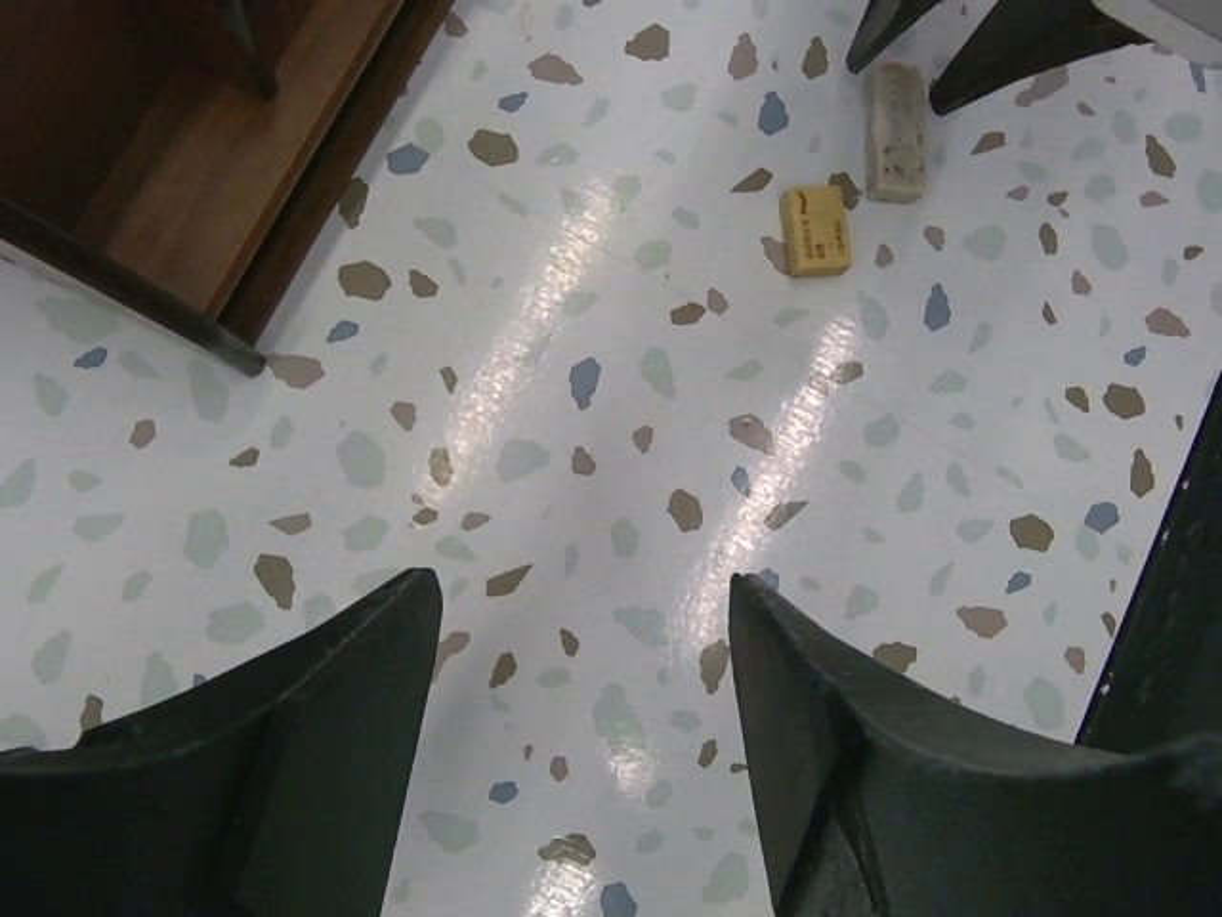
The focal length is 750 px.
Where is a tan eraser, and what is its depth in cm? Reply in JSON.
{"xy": [892, 85], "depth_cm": 29.5}
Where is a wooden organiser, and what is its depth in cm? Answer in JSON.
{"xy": [184, 138], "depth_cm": 22.3}
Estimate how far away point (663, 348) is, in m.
0.283
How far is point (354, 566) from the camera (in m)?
0.260
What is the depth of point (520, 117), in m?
0.286
